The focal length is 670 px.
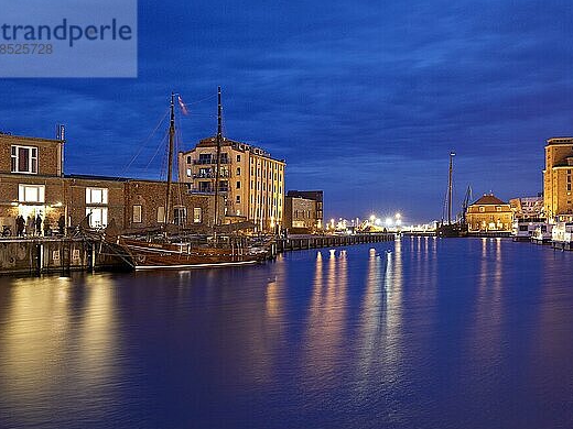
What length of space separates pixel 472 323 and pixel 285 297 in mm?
13115

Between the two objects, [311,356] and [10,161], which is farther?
[10,161]

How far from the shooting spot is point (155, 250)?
189 feet

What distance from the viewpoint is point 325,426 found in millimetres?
14906

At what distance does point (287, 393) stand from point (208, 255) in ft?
151

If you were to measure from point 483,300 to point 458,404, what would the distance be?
75.9 ft

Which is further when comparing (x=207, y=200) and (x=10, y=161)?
(x=207, y=200)

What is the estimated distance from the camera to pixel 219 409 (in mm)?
16182

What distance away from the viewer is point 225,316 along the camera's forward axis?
31621 millimetres

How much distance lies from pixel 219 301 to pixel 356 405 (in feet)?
70.1

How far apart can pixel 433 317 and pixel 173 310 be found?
12.7 meters

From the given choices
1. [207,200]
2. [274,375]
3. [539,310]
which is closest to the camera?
[274,375]

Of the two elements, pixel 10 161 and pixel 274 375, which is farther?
pixel 10 161

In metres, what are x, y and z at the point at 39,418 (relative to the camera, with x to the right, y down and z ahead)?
(-5.64, 4.66, 15.39)

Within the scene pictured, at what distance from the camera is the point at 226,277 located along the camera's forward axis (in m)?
53.3

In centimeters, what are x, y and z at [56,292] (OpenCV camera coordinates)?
(-1349, 457, 3968)

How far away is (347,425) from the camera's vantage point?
14941 millimetres

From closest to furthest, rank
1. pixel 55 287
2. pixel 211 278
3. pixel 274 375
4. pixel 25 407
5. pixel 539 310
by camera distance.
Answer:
pixel 25 407 < pixel 274 375 < pixel 539 310 < pixel 55 287 < pixel 211 278

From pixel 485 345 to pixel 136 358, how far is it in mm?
12250

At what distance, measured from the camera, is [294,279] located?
52.2 m

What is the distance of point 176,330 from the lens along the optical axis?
27.3 metres

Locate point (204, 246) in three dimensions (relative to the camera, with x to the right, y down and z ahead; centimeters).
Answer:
(-792, 314, 6488)

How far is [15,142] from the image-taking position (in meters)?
54.1
